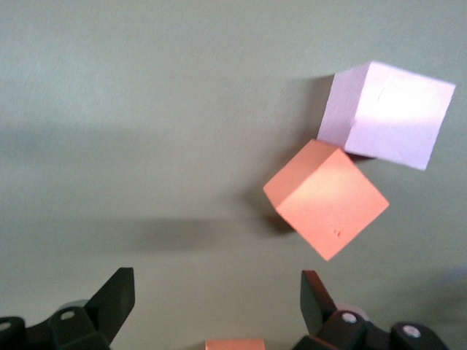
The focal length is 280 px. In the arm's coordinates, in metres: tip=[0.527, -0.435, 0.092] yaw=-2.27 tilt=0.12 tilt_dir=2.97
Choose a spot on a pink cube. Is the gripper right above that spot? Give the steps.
Pink cube: at (384, 113)
Where the gripper would land: (217, 225)
Offset right in the picture: about 0.115 m
Offset up in the picture: about 0.097 m
Picture right, in the arm's axes = (cos(yaw), sin(yaw)) = (cos(-2.27), sin(-2.27)) = (-0.644, -0.765)
Picture up, in the arm's axes = (-sin(yaw), cos(yaw)) = (0.765, -0.644)
Move = offset right * picture right + offset up * picture up = 0.115 * (-0.644, -0.765) + 0.097 * (0.765, -0.644) = (0.000, -0.150) m
Goal = tip + move = (0.527, -0.435) + (0.000, -0.150) = (0.527, -0.585) m
Length of the move = sqrt(0.000^2 + (-0.150)^2) = 0.150 m
Lined up (within 0.02 m)? 0.150 >= 0.02, so no
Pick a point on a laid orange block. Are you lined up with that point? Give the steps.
Laid orange block: at (319, 192)
Where the gripper would land: (217, 225)
Offset right in the picture: about 0.073 m
Offset up in the picture: about 0.043 m
Picture right, in the arm's axes = (cos(yaw), sin(yaw)) = (cos(-2.27), sin(-2.27)) = (-0.644, -0.765)
Picture up, in the arm's axes = (-sin(yaw), cos(yaw)) = (0.765, -0.644)
Move = offset right * picture right + offset up * picture up = 0.073 * (-0.644, -0.765) + 0.043 * (0.765, -0.644) = (-0.014, -0.084) m
Goal = tip + move = (0.527, -0.435) + (-0.014, -0.084) = (0.513, -0.519) m
Length of the move = sqrt((-0.014)^2 + (-0.084)^2) = 0.085 m
Lined up (within 0.02 m)? 0.085 >= 0.02, so no
